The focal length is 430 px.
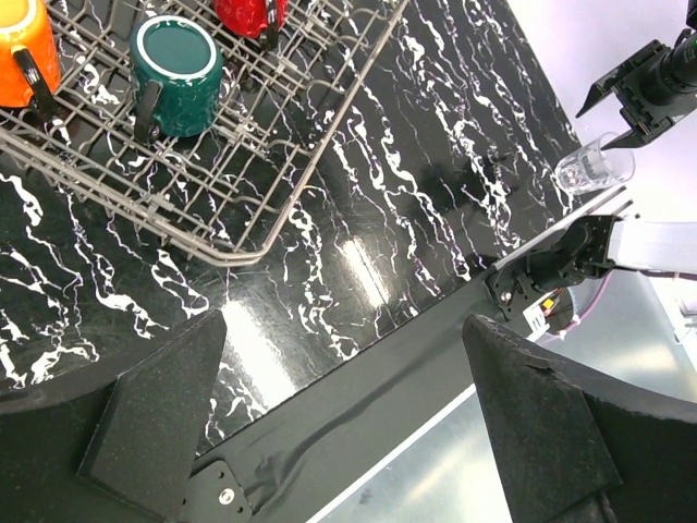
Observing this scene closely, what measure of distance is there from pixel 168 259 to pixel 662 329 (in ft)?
2.73

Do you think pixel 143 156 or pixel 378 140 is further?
pixel 378 140

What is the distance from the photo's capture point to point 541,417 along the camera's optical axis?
9.3cm

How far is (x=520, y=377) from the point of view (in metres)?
0.10

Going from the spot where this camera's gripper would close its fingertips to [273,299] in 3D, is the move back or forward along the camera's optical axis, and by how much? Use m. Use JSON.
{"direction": "forward", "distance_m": 0.338}

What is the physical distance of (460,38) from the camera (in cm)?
69.6

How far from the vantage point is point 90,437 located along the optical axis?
71 millimetres

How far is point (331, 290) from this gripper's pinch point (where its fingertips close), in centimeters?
37.0

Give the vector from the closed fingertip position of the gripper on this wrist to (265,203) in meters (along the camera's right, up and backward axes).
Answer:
(-0.090, 0.087, -0.312)

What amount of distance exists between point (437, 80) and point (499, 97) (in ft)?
0.41

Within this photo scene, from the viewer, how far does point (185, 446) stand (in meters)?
0.11

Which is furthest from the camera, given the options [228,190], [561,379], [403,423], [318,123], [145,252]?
[318,123]

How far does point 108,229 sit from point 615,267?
0.58 metres

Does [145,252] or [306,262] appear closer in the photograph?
[145,252]

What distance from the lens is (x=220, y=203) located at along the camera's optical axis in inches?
18.95

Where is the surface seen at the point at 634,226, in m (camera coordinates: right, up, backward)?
(0.334, 0.046, -0.494)

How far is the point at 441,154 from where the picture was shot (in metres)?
0.63

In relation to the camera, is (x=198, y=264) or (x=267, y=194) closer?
(x=198, y=264)

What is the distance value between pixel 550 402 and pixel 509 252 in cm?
59.7

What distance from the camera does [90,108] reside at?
445 mm

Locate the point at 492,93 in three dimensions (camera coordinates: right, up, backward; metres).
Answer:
(0.237, 0.287, -0.702)

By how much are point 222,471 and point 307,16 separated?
56.7 centimetres

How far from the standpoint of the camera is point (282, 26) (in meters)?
0.56

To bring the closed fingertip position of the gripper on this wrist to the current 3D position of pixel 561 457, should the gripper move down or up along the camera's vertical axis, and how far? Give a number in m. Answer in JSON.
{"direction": "down", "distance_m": 0.019}

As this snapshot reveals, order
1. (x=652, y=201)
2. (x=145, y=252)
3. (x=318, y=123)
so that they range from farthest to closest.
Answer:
(x=652, y=201), (x=318, y=123), (x=145, y=252)

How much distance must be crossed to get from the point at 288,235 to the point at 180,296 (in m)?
0.14

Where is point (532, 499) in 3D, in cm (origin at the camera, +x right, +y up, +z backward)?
(4.2, -5.4, -9.7)
